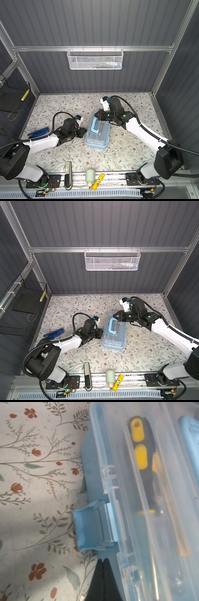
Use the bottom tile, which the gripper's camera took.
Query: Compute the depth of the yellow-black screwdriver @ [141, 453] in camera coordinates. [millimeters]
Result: about 86 mm
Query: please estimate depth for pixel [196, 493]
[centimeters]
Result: about 7.0 cm
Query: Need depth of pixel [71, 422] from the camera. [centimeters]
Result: about 19.4 cm
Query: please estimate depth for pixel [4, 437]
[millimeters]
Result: about 146 mm
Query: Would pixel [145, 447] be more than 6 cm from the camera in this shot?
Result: yep
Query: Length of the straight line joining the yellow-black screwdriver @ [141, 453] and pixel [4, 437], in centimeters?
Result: about 17.0 cm
